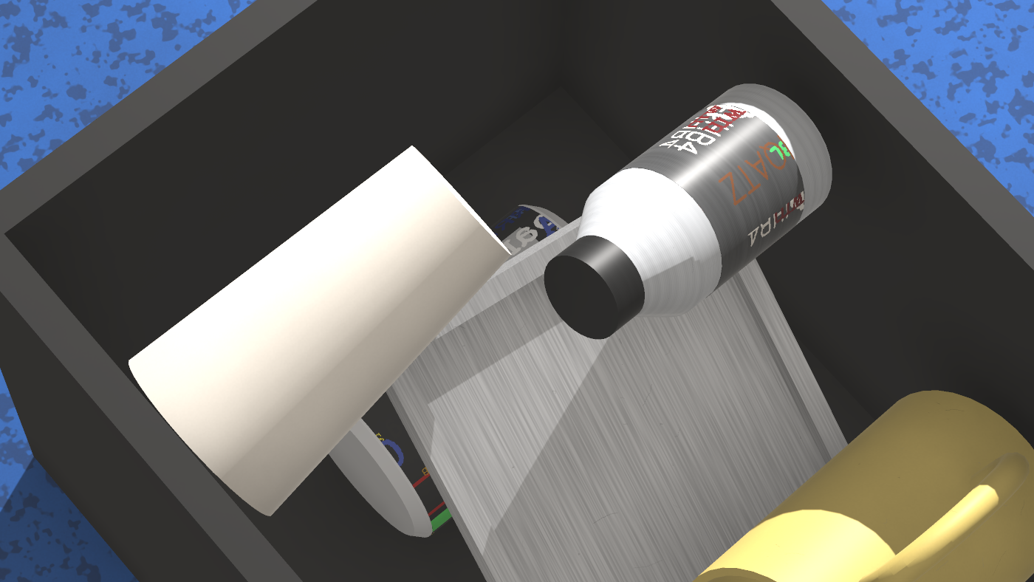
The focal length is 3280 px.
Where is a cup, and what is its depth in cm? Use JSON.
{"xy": [319, 329], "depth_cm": 99.8}
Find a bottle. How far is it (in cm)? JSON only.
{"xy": [690, 212], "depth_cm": 102.0}
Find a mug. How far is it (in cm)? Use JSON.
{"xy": [904, 505], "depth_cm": 105.9}
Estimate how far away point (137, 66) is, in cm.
127.7
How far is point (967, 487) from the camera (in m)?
1.072
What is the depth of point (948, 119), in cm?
127.4
